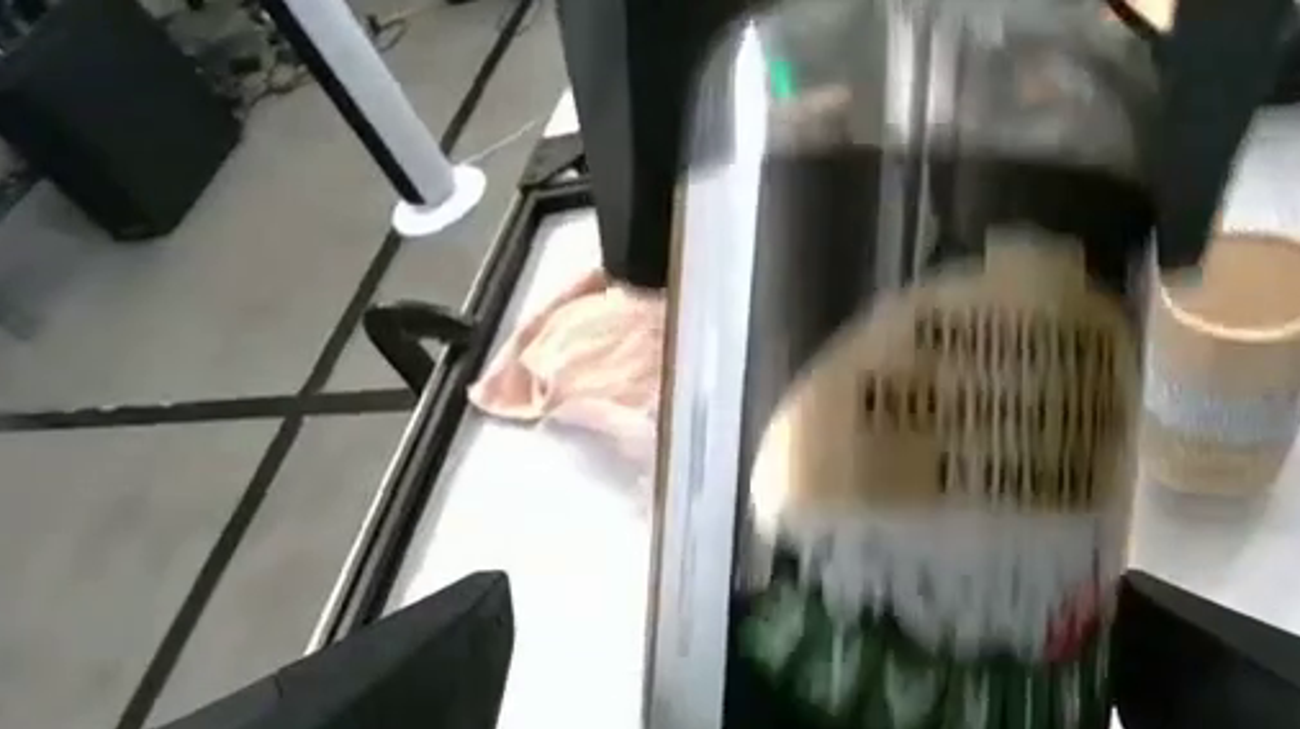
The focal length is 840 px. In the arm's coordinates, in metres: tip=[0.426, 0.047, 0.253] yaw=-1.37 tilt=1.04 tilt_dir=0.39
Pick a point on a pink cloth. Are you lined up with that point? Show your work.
Pink cloth: pixel (571, 373)
Spot straight below the gripper: (812, 614)
Error right in the picture ~ -0.168 m
Error up in the picture ~ 0.269 m
Picture right, in the arm's axes = (cos(yaw), sin(yaw)) = (cos(-1.37), sin(-1.37)) = (0.199, -0.980)
Picture up, in the arm's axes = (-sin(yaw), cos(yaw)) = (0.980, 0.199)
Move = error right * picture right + error up * picture up = -0.168 * (0.199, -0.980) + 0.269 * (0.980, 0.199) = (0.230, 0.218) m
New position = tip + move = (0.426, 0.047) + (0.230, 0.218) = (0.656, 0.265) m
Length of the move = sqrt(0.230**2 + 0.218**2) = 0.317 m
Lined up (within 0.02 m)? 0.317 >= 0.02, so no
